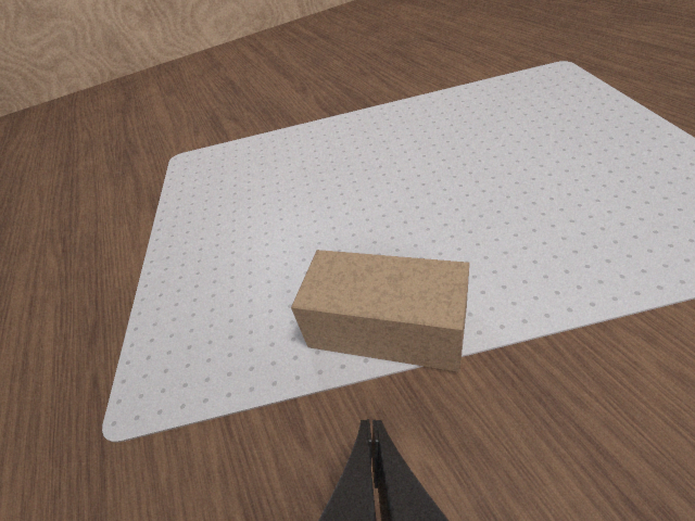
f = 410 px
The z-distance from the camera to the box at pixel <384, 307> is 19.7 centimetres.
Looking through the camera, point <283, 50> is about 59.9 centimetres away.
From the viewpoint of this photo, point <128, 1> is 58.8 centimetres away.
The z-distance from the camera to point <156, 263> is 30.9 centimetres.
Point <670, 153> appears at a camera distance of 30.0 centimetres.
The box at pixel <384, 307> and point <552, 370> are 8.9 centimetres apart.
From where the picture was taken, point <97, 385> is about 24.2 centimetres away.
